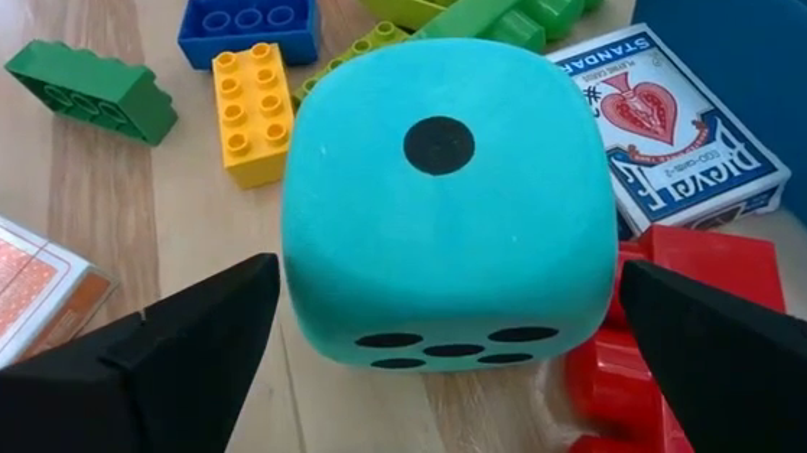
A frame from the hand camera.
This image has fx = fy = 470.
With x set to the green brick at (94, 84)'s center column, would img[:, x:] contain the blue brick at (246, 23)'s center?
Yes

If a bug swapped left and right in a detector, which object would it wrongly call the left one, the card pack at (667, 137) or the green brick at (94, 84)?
The card pack

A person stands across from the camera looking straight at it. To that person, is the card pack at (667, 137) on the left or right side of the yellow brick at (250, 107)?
Left

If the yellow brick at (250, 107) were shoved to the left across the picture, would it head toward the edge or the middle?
The edge

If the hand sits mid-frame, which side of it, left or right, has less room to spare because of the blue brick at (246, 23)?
Left

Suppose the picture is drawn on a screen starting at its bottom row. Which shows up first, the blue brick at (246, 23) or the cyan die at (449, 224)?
The cyan die

